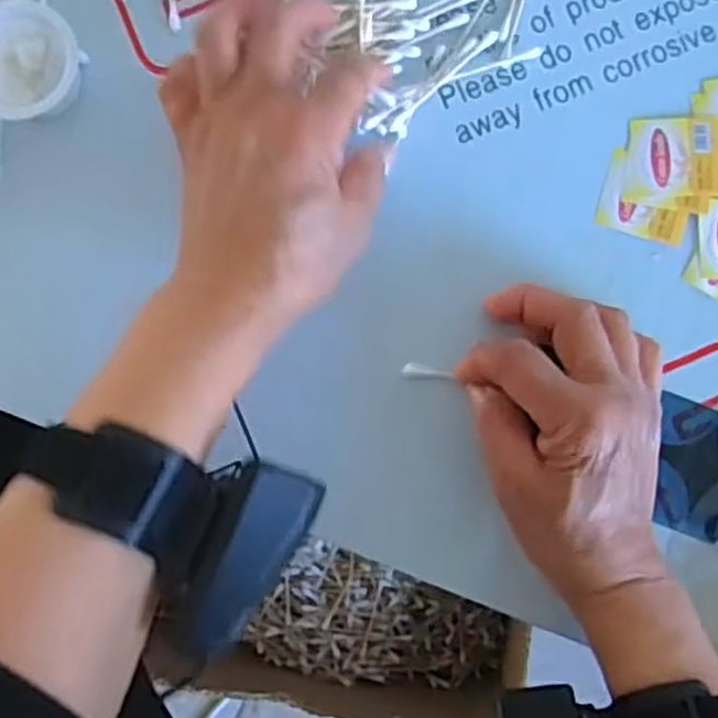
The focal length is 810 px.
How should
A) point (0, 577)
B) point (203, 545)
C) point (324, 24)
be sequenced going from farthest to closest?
point (324, 24) → point (203, 545) → point (0, 577)

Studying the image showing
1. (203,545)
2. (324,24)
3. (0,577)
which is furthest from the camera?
(324,24)

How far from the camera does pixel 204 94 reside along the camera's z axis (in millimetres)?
333

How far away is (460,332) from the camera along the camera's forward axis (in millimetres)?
382

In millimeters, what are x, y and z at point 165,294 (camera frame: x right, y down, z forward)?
(-76, -26, 328)

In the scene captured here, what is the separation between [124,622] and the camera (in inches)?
11.29

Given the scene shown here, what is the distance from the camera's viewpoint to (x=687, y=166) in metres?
0.378

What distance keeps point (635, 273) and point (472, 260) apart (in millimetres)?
80

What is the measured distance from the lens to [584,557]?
12.76 inches

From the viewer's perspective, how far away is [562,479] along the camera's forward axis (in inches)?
12.71

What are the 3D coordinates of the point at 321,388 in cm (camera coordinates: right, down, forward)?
(-1.7, 1.3, 38.6)

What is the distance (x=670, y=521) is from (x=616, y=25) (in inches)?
9.58

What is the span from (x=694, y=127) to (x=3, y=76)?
32.5 centimetres

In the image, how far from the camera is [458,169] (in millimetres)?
388

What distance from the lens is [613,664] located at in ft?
1.039

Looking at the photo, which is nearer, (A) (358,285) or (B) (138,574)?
(B) (138,574)

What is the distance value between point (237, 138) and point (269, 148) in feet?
0.051

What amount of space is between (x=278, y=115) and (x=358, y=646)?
56.0cm

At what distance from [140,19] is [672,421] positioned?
0.323 meters

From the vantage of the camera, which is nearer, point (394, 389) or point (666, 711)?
point (666, 711)

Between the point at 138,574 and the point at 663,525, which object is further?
the point at 663,525

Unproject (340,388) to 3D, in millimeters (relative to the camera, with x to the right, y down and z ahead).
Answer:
(-8, 13, 385)

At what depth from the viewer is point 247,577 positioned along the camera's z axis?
29.8 cm
